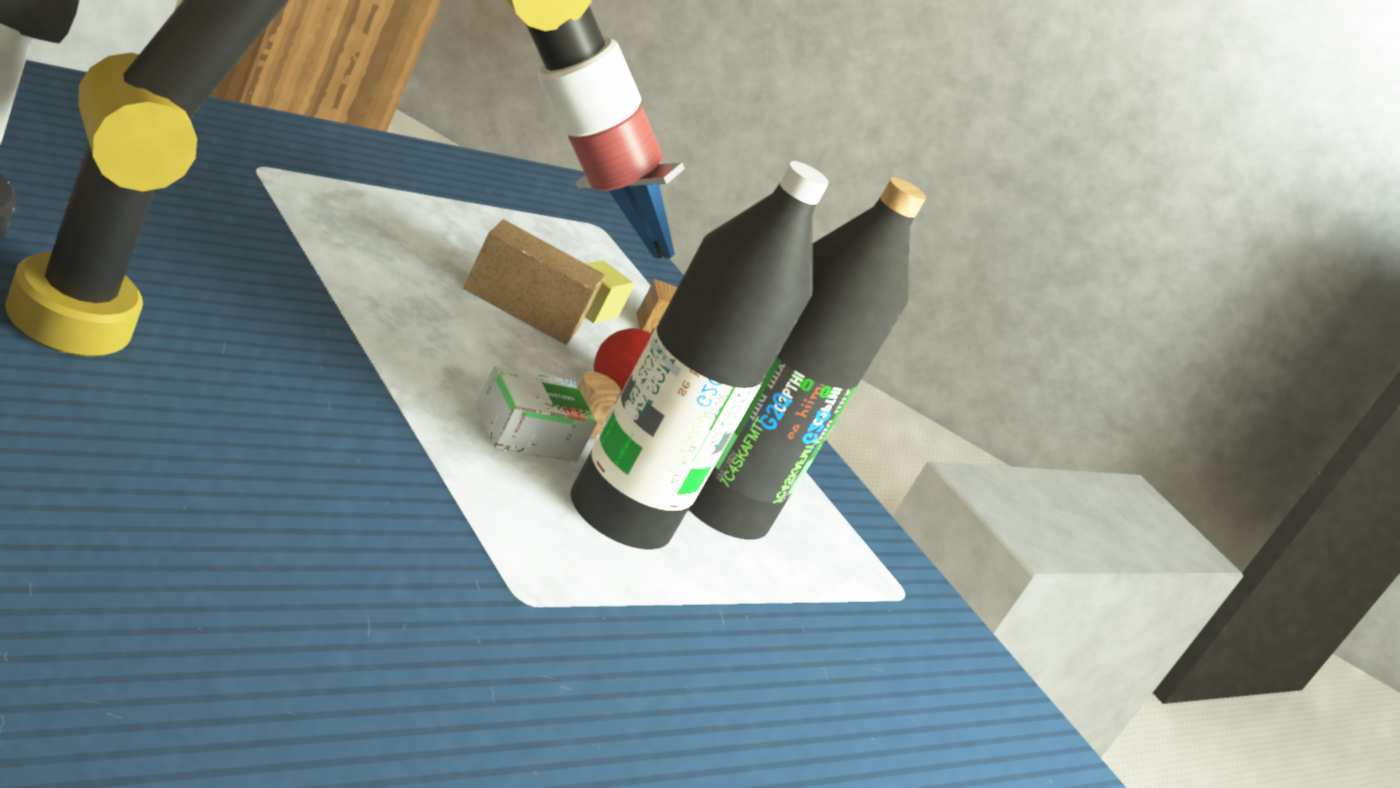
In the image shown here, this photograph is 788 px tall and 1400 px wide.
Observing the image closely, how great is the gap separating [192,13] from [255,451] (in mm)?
293

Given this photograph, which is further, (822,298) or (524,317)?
(524,317)

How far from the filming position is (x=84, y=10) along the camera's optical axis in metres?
3.184

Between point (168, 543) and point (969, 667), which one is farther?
point (969, 667)

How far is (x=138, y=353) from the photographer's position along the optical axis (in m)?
1.140

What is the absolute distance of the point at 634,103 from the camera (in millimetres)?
1237

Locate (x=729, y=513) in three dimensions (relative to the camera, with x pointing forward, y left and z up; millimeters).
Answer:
(1296, -24, -96)

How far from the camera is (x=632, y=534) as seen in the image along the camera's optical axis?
1218mm

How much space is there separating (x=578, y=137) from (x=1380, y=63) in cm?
287.1

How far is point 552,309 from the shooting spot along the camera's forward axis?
144.3cm

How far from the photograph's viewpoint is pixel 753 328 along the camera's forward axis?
1.139 meters

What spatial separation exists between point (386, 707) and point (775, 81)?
10.286 feet

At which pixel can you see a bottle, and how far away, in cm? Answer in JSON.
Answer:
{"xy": [815, 366], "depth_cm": 123.4}

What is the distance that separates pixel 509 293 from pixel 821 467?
32.6cm

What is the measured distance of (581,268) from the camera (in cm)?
145.4

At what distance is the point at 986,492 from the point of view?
249.8cm

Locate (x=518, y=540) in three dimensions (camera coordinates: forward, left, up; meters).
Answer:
(1.163, 0.130, -0.105)

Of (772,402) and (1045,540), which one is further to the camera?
(1045,540)
